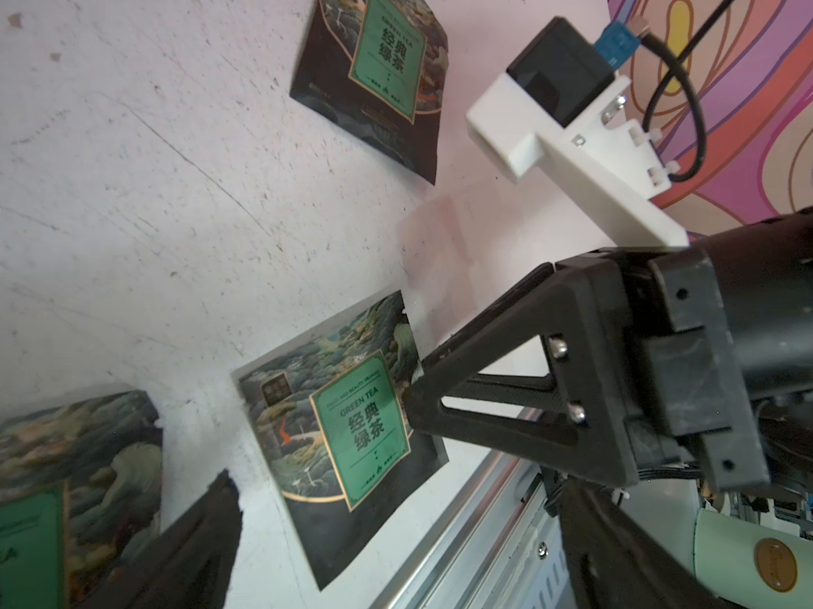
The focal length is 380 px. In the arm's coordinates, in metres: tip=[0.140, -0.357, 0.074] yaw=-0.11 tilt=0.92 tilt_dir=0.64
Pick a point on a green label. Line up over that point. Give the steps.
Green label: pixel (358, 412)
Where the gripper would land: (285, 448)
Error right in the picture ≈ 0.031 m
Error up in the picture ≈ 0.008 m
Picture right, in the arm's axes = (cos(yaw), sin(yaw)) = (cos(-0.11), sin(-0.11)) = (0.994, -0.110)
Picture up, in the arm's axes = (-sin(yaw), cos(yaw)) = (0.110, 0.994)
Move = error right * picture right + error up * picture up = 0.031 * (0.994, -0.110) + 0.008 * (0.110, 0.994) = (0.032, 0.005) m
Target = tip + move = (0.140, -0.357) + (0.032, 0.005) = (0.172, -0.352) m
Length of the move = sqrt(0.032^2 + 0.005^2) = 0.032 m
Lined up already (within 0.02 m)? 0.032 >= 0.02, so no
